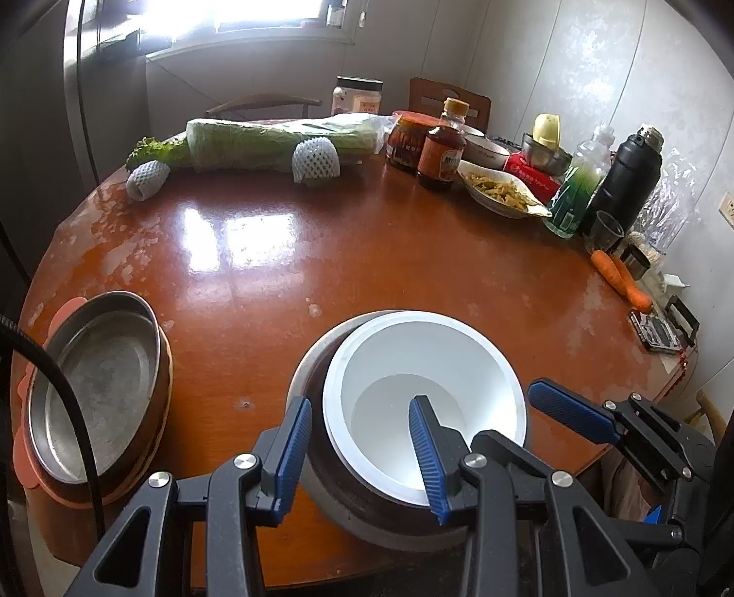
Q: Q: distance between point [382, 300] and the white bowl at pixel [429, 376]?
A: ~9.5 centimeters.
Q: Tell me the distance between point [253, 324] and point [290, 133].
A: ~28.0 centimeters.
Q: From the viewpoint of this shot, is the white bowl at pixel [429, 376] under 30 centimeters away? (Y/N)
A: Y.
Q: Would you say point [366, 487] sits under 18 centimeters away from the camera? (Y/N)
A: Y.
